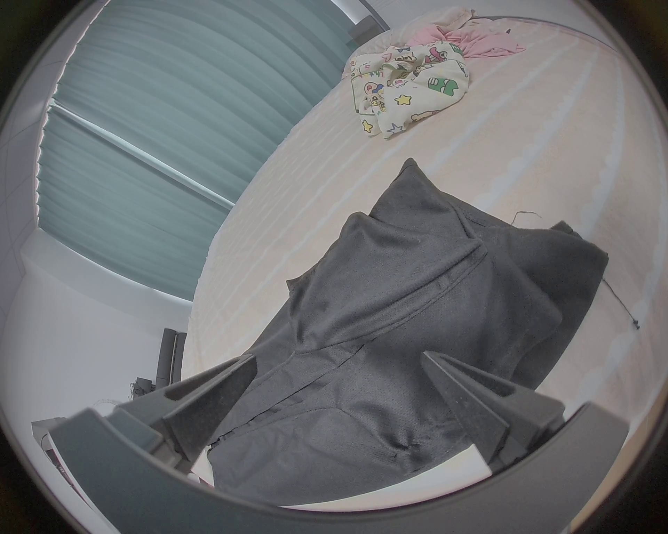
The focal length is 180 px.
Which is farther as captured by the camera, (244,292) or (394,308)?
(244,292)

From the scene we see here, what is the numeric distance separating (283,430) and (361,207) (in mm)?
280

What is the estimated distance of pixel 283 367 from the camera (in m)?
0.194

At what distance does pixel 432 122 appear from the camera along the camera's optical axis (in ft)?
0.620

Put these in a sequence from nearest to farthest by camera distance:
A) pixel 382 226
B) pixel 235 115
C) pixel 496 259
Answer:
pixel 496 259 < pixel 382 226 < pixel 235 115

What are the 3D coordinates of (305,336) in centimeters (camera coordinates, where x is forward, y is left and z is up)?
(17.9, 2.8, -7.2)

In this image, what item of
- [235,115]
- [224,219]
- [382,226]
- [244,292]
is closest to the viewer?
[382,226]

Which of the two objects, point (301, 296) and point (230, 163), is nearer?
point (301, 296)

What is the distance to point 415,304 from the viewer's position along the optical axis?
119 millimetres

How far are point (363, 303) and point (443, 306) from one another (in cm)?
5.9

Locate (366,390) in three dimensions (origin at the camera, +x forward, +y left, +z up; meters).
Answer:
(0.118, -0.025, -0.093)

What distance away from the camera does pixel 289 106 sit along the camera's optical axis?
1.062 meters

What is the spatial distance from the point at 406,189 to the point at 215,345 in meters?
0.543

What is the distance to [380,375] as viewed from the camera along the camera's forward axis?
0.385 feet

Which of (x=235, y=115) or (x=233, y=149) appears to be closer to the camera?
(x=235, y=115)

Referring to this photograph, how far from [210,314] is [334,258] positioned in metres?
0.563

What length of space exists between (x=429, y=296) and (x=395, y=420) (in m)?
0.089

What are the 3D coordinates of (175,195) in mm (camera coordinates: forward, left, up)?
(1189, 1378, 621)

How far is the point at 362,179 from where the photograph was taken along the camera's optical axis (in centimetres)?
24.3

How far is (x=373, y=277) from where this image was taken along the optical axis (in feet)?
0.521

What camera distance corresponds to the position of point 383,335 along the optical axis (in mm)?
130

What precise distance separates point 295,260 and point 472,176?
9.87 inches

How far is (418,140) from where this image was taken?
0.642ft
